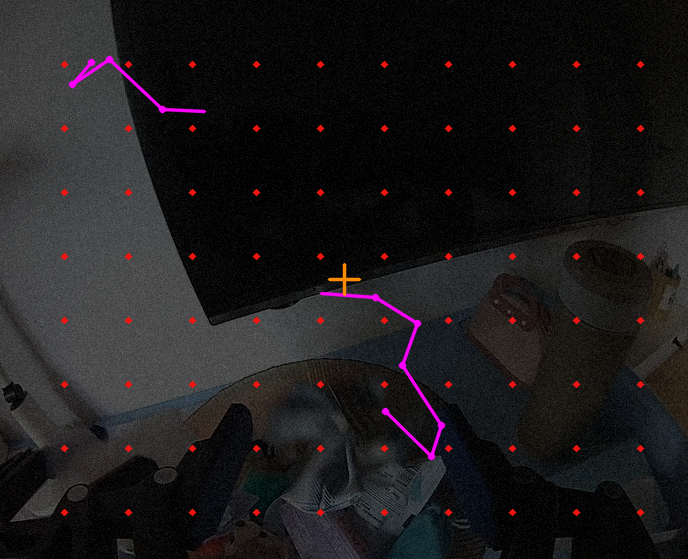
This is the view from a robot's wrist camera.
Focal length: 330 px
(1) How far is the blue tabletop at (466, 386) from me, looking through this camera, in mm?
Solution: 339
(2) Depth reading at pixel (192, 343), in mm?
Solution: 360
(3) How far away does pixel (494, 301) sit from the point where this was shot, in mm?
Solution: 357
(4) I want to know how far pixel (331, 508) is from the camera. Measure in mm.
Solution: 177
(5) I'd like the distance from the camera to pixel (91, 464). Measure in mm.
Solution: 294
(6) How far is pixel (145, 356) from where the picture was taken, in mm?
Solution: 351
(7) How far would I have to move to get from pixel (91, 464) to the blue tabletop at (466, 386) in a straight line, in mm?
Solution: 503
